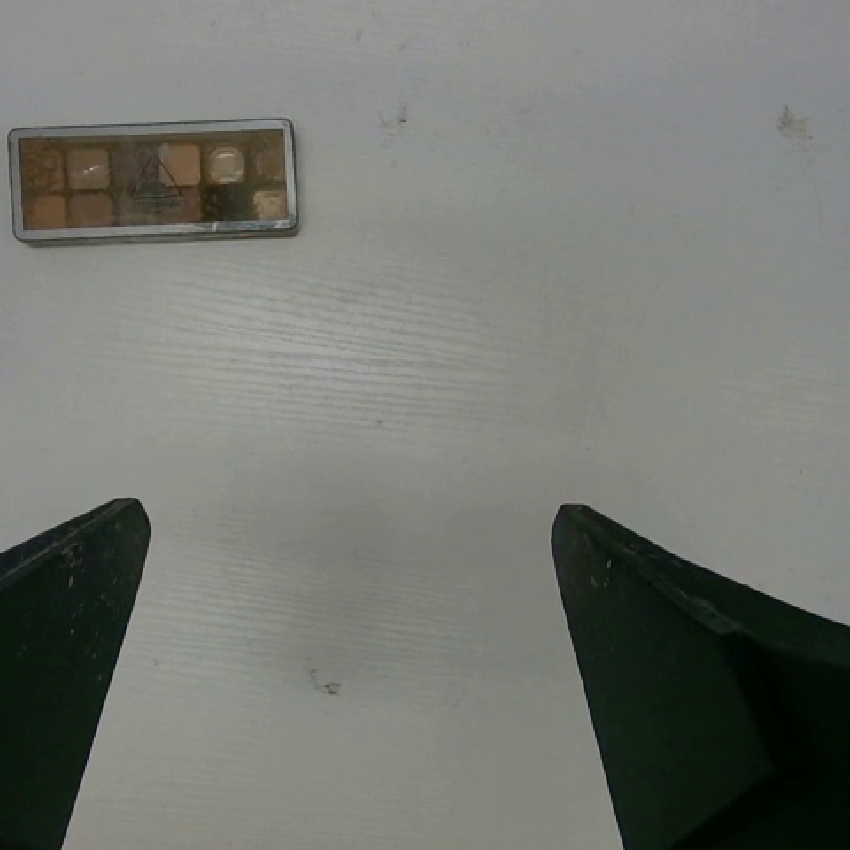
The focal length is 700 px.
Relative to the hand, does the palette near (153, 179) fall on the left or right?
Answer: left
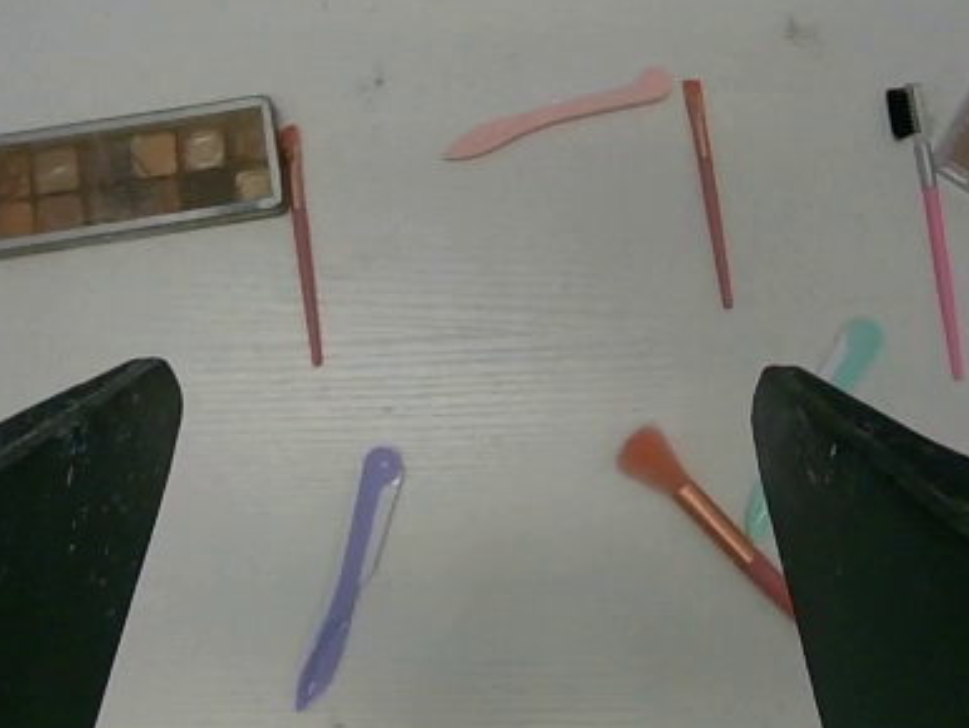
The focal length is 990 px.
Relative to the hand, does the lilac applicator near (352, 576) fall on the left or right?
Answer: left
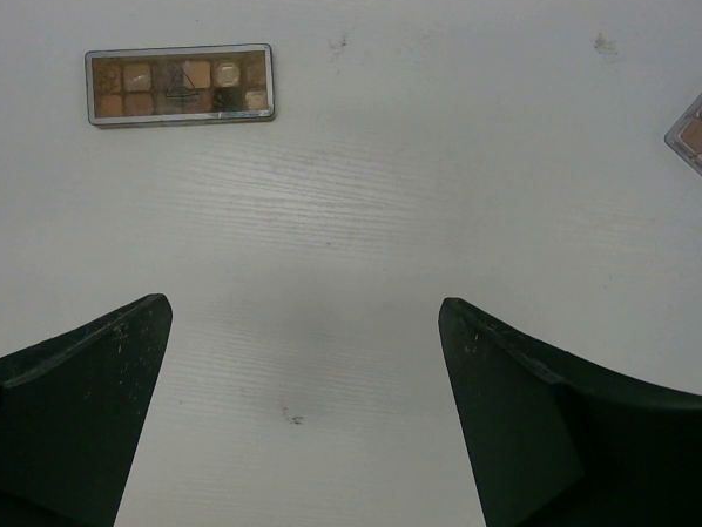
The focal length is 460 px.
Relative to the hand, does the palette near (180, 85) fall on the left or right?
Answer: left
